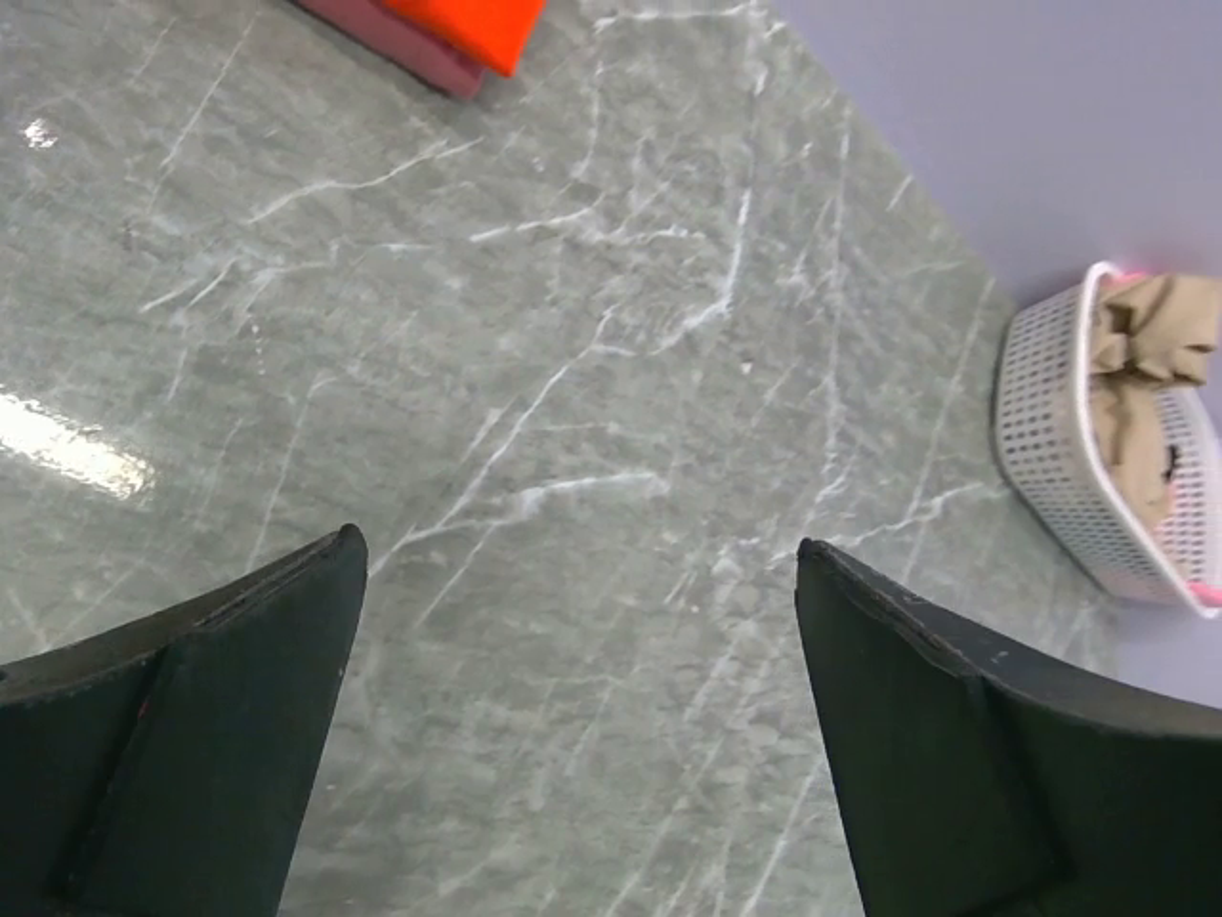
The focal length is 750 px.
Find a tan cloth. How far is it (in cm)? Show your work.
Position in the image: (1156, 323)
Opposite edges: (1123, 497), (1165, 276)
Apparent span = sqrt((1165 - 1123)^2 + (497 - 276)^2) = 225 px
True span: about 19.8 cm
Distance = focal length * true span / apparent span = 750 * 19.8 / 225 = 66.0 cm
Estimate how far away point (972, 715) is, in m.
0.077
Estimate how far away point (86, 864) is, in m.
0.073
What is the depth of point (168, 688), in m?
0.084
